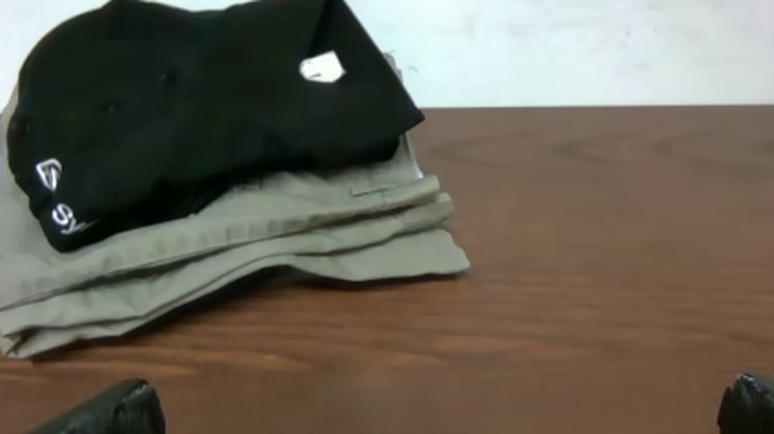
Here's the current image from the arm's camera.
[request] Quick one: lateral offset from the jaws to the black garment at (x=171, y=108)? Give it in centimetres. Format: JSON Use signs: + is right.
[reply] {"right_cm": -15.5}
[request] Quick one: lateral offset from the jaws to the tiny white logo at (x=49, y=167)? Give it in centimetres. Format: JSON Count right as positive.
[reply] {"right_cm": -20.9}
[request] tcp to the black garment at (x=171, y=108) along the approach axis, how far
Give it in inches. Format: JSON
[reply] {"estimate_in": 9.9}
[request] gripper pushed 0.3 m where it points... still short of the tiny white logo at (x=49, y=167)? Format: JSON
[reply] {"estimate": false}
